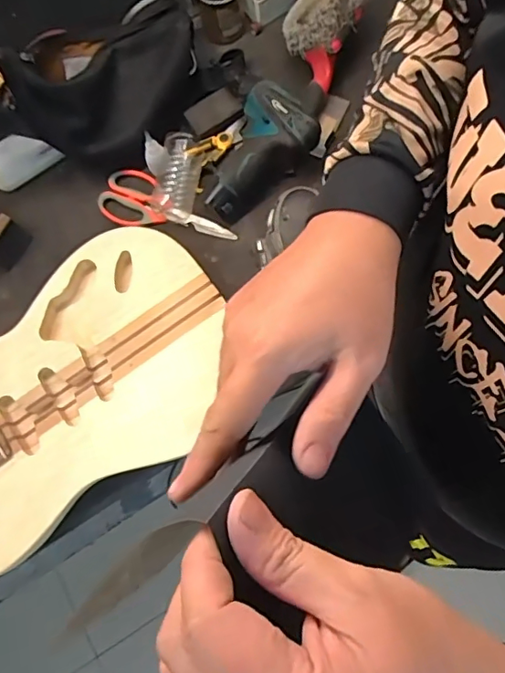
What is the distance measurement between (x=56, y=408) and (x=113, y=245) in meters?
0.23

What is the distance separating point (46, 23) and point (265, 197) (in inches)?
15.23

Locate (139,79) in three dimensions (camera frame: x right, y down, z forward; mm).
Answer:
(-147, -344, 706)

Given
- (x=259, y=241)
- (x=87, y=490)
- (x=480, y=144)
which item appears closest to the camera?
(x=480, y=144)

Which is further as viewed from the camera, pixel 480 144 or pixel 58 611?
pixel 58 611

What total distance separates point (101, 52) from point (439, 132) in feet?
1.78

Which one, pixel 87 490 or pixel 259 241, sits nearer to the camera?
pixel 87 490

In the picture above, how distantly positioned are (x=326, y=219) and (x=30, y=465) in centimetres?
52.3

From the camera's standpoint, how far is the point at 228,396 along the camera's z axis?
0.27m

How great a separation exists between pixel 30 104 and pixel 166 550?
3.641 ft

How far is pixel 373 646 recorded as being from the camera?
187 mm

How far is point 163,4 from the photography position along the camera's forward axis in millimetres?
713

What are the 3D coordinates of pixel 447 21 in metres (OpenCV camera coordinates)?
(0.130, -0.208, 0.334)

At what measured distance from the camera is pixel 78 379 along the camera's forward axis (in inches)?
27.04

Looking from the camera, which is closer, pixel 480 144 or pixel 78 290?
pixel 480 144

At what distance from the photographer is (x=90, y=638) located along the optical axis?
1340 mm

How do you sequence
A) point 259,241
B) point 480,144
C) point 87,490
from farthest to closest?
point 259,241 → point 87,490 → point 480,144

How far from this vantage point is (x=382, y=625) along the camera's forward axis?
0.629 feet

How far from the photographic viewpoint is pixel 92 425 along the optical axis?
66.5cm

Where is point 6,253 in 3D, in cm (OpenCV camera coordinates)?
(-34.0, -11.8, 75.3)

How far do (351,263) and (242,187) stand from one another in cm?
46.2

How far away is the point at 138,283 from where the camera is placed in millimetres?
707

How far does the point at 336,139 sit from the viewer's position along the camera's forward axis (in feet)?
2.49
